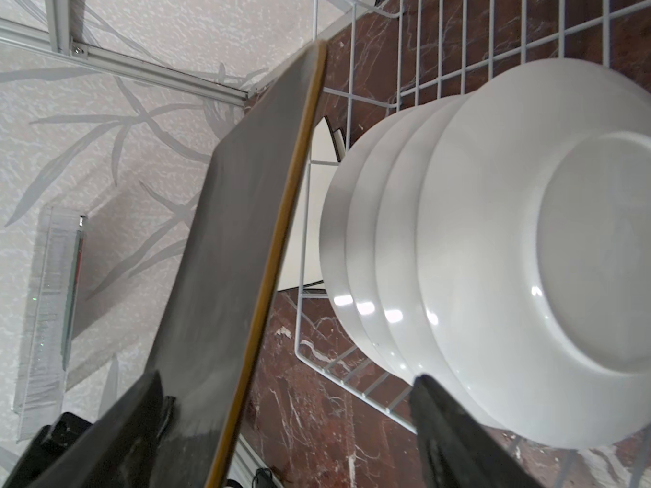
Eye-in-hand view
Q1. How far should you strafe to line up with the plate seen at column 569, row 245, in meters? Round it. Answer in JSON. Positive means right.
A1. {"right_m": 0.13}

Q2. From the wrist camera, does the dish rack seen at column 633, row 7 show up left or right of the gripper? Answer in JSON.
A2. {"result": "right"}

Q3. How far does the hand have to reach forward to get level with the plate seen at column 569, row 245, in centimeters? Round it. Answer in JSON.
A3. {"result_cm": 6}

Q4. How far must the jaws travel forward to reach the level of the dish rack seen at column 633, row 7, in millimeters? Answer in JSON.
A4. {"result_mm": 204}

